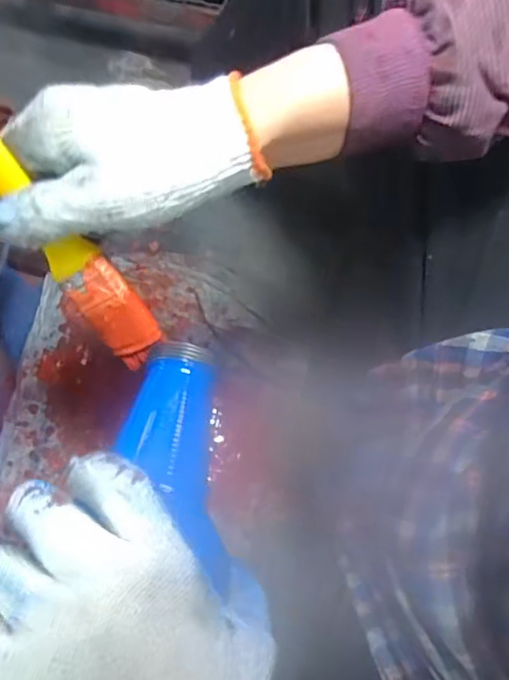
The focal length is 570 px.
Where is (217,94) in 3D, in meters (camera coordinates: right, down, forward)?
(-0.018, -0.111, 0.271)

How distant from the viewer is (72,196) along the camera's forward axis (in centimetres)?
26.3

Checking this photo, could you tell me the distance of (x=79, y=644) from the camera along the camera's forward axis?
0.179 m

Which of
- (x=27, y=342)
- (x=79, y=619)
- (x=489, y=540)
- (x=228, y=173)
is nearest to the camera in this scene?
(x=79, y=619)

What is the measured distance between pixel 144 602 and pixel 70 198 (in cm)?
17.7

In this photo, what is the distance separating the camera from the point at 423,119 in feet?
0.969

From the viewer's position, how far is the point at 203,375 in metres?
0.288

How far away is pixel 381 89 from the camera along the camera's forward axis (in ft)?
0.909

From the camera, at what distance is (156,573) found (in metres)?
0.196

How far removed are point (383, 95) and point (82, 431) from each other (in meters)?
0.527

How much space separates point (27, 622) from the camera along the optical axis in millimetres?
184

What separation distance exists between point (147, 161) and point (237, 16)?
0.312 m

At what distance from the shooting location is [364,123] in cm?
28.6

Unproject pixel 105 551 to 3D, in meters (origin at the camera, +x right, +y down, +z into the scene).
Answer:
(-0.054, 0.077, 0.201)

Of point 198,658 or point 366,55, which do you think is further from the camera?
point 366,55

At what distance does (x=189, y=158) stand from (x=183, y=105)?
2.9 centimetres

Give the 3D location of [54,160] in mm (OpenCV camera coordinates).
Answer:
(-93, -83, 271)

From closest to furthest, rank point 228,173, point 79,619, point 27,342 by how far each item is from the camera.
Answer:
point 79,619, point 228,173, point 27,342

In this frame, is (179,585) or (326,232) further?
(326,232)

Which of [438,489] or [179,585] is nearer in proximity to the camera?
[179,585]

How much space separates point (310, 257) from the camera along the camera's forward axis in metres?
0.748

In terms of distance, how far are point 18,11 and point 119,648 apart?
88.1cm

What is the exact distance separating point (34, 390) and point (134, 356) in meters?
0.425
